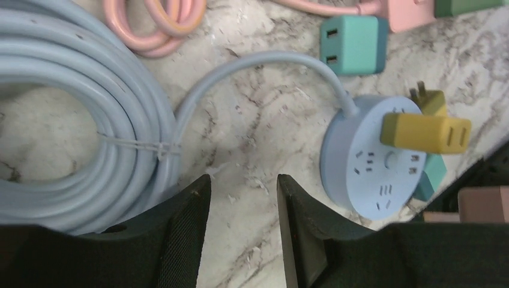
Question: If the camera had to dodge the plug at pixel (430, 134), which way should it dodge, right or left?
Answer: left

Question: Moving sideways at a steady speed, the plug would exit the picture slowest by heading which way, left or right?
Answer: left

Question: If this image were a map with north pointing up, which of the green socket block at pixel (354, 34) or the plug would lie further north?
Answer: the green socket block

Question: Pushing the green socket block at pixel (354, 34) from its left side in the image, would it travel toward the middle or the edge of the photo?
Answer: the edge

